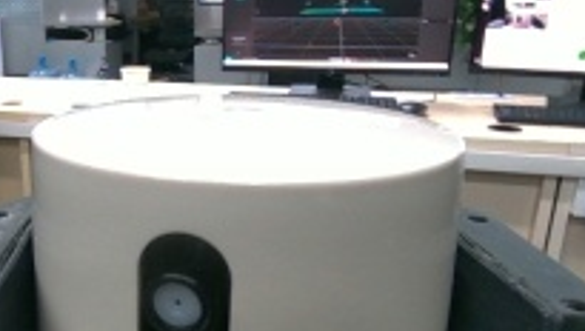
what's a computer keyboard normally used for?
It's used for typing text and commands into a computer.
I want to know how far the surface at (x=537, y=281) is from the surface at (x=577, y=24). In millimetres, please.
1673 millimetres
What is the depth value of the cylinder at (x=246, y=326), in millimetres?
66 millimetres
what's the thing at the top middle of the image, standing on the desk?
It's a computer monitor with a mostly dark display.
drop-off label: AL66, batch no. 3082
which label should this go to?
Label AL66
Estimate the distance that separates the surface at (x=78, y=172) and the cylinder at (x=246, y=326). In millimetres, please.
25 millimetres
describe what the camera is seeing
A big white round object with a dark rounded cutout on its front fills the foreground, with desks and lit screens behind it.
